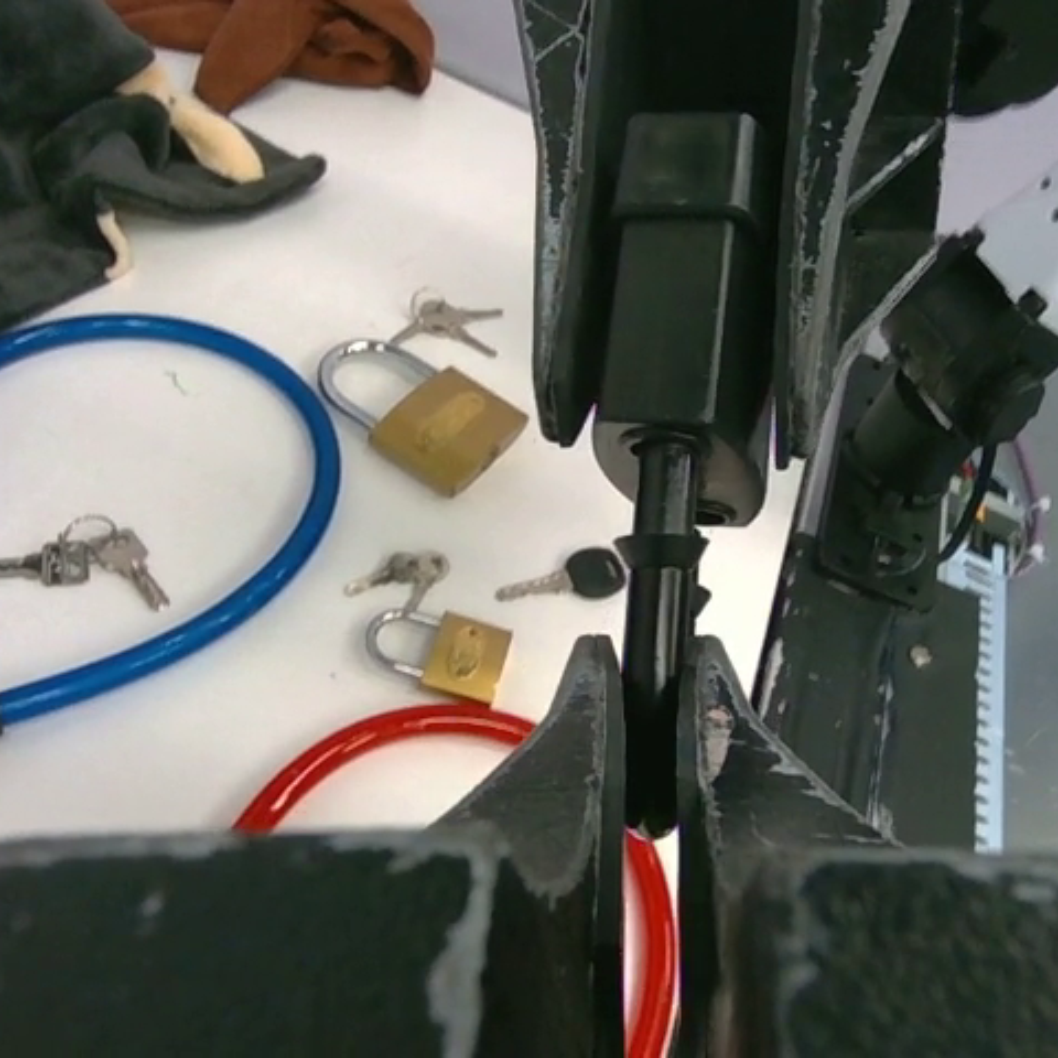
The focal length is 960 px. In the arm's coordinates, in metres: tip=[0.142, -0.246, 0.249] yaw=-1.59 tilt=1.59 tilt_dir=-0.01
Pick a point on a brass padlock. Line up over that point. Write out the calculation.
Brass padlock: pixel (450, 428)
Going straight down, the gripper lands at: (657, 651)
Error right in the image ~ -0.040 m
Error up in the image ~ 0.256 m
Image right, in the arm's axes = (cos(yaw), sin(yaw)) = (cos(-1.59), sin(-1.59)) = (-0.019, -1.000)
Image up, in the arm's axes = (-sin(yaw), cos(yaw)) = (1.000, -0.019)
Move = error right * image right + error up * image up = -0.040 * (-0.019, -1.000) + 0.256 * (1.000, -0.019) = (0.257, 0.035) m
Goal = tip + move = (0.142, -0.246) + (0.257, 0.035) = (0.399, -0.211) m
Length of the move = sqrt(0.257**2 + 0.035**2) = 0.259 m
Lined up already (within 0.02 m)? 0.259 >= 0.02, so no
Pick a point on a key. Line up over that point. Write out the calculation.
Key: pixel (120, 549)
Going straight down, the gripper lands at: (657, 651)
Error right in the image ~ -0.157 m
Error up in the image ~ 0.160 m
Image right, in the arm's axes = (cos(yaw), sin(yaw)) = (cos(-1.59), sin(-1.59)) = (-0.019, -1.000)
Image up, in the arm's axes = (-sin(yaw), cos(yaw)) = (1.000, -0.019)
Move = error right * image right + error up * image up = -0.157 * (-0.019, -1.000) + 0.160 * (1.000, -0.019) = (0.163, 0.154) m
Goal = tip + move = (0.142, -0.246) + (0.163, 0.154) = (0.305, -0.092) m
Length of the move = sqrt(0.163**2 + 0.154**2) = 0.224 m
Lined up already (within 0.02 m)? 0.224 >= 0.02, so no
